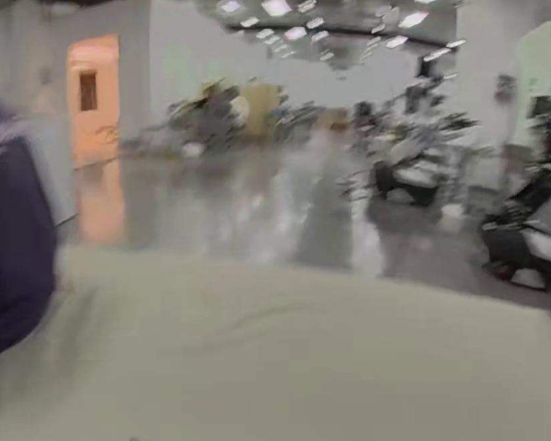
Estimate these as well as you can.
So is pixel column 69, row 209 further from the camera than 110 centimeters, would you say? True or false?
True.

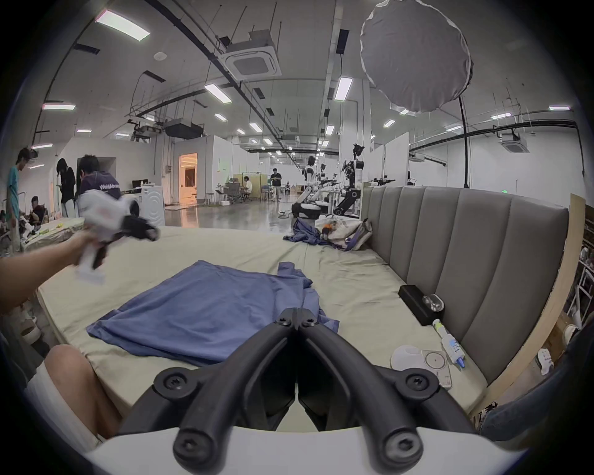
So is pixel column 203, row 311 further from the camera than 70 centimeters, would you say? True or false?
False.

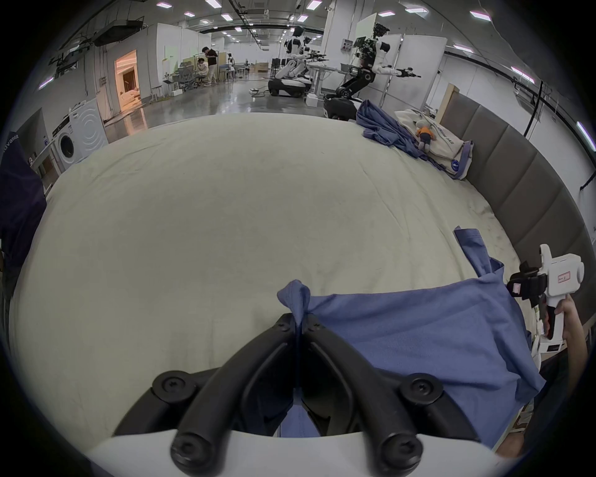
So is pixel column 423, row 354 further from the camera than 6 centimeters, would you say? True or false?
True.

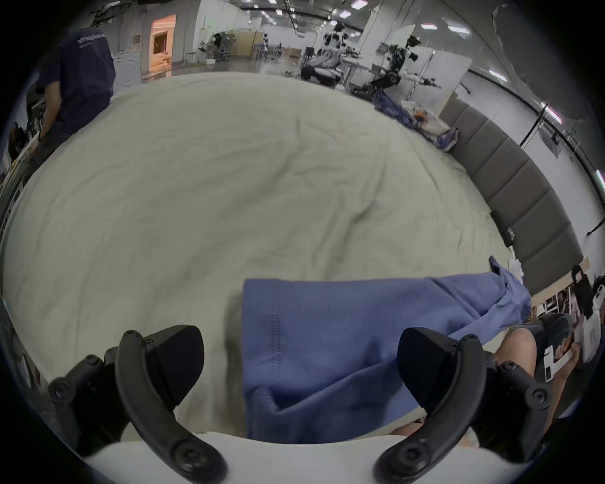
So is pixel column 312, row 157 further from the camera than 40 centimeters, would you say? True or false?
False.

